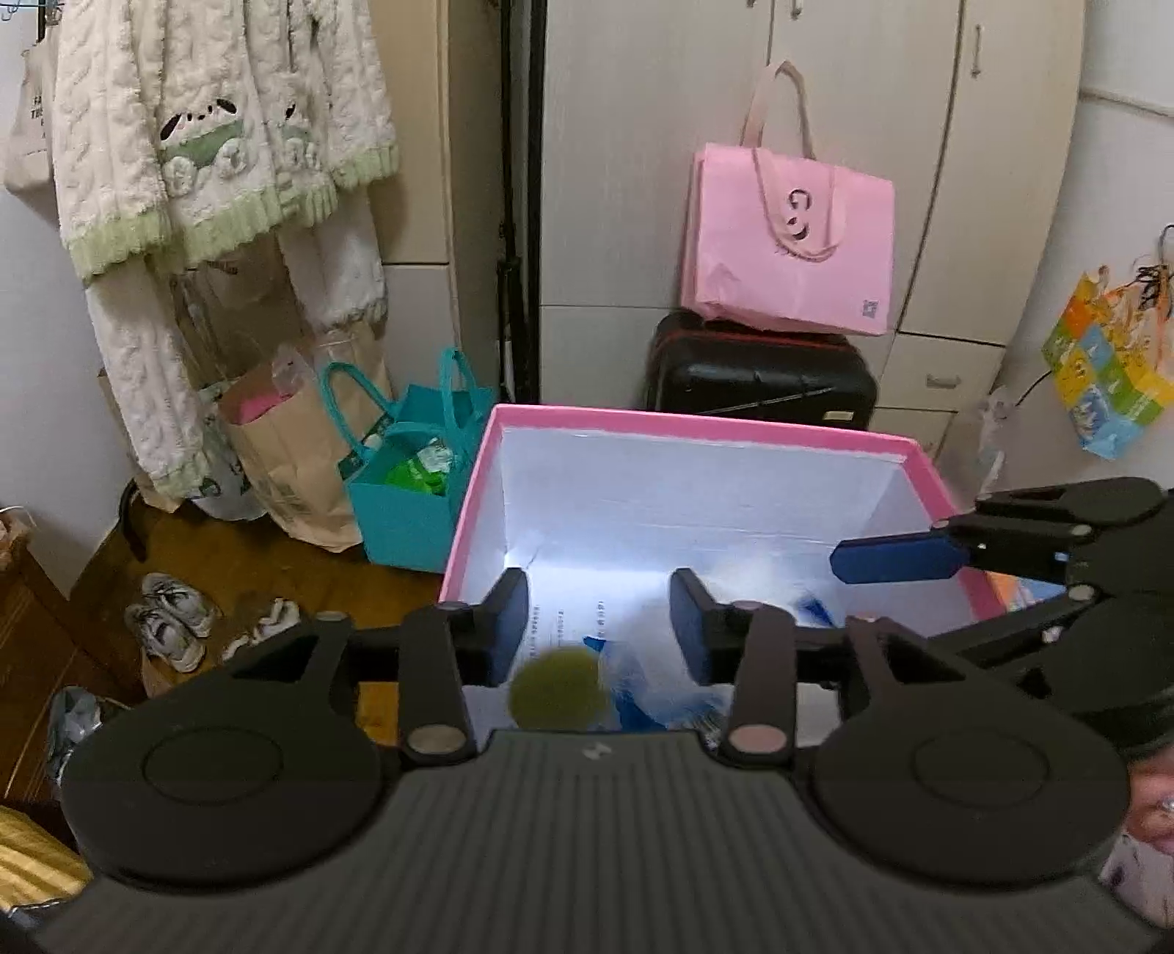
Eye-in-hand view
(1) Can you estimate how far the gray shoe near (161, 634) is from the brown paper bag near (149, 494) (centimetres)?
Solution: 34.1
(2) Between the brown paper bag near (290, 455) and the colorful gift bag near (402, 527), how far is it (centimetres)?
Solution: 22.6
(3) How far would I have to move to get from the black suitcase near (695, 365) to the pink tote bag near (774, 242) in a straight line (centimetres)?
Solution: 22.2
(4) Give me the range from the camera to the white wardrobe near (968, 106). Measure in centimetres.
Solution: 64.6
